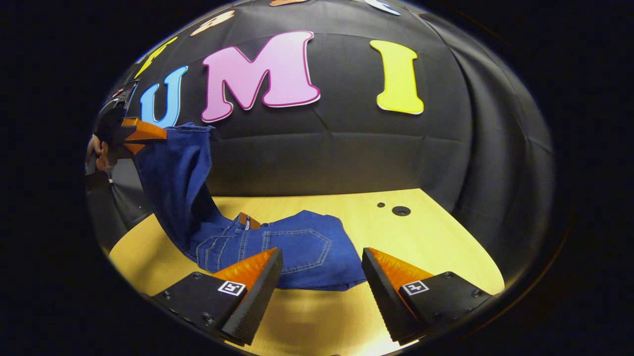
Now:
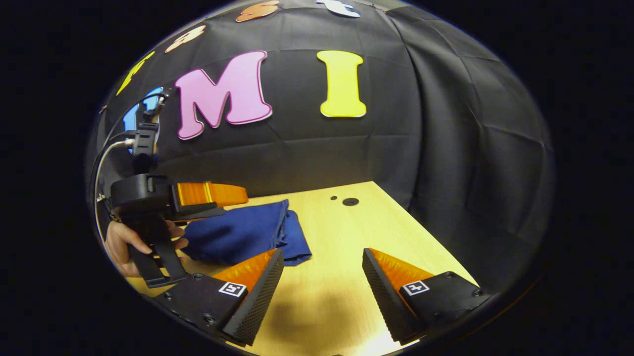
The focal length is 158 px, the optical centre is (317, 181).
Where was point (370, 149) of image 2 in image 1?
[423, 152]
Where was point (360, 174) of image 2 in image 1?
[410, 180]
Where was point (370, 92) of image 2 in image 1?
[426, 89]
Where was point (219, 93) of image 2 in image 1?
[255, 71]
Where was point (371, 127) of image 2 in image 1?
[426, 128]
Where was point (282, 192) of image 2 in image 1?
[321, 193]
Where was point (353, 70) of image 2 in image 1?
[409, 64]
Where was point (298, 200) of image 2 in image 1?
[339, 204]
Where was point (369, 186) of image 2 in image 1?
[418, 194]
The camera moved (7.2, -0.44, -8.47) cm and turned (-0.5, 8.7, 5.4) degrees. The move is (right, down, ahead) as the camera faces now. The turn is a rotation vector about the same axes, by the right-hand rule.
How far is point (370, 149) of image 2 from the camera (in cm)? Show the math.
In image 1: (423, 152)
Lens distortion: too large to triangulate
Depth by eye: about 56.1 cm
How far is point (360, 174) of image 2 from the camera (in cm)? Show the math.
In image 1: (410, 180)
Lens distortion: too large to triangulate
Depth by eye: about 61.6 cm
